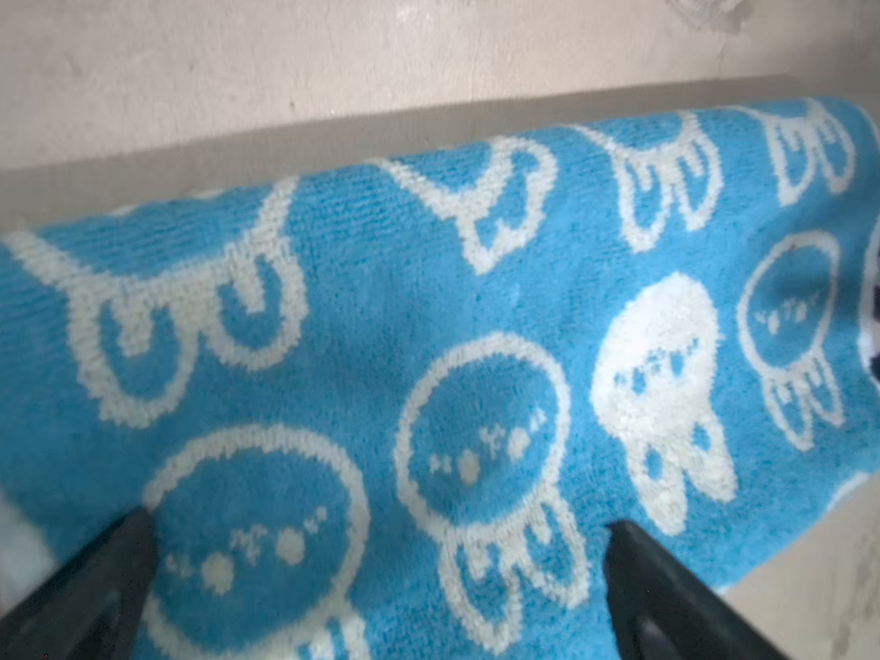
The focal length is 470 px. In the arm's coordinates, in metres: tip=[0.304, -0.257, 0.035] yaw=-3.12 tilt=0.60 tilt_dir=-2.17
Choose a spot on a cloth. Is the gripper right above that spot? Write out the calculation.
Cloth: at (404, 367)
Spot straight below the gripper: (353, 525)
Gap right in the picture: about 0.011 m
Gap up in the picture: about 0.032 m
Picture right, in the arm's axes = (cos(yaw), sin(yaw)) = (cos(-3.12), sin(-3.12)) = (-1.000, -0.022)
Picture up, in the arm's axes = (-sin(yaw), cos(yaw)) = (0.022, -1.000)
Move = gap right * picture right + gap up * picture up = 0.011 * (-1.000, -0.022) + 0.032 * (0.022, -1.000) = (-0.010, -0.032) m
Goal = tip + move = (0.304, -0.257) + (-0.010, -0.032) = (0.294, -0.289) m
Distance to move = sqrt((-0.010)^2 + (-0.032)^2) = 0.034 m
Lined up (within 0.02 m)? 0.034 >= 0.02, so no
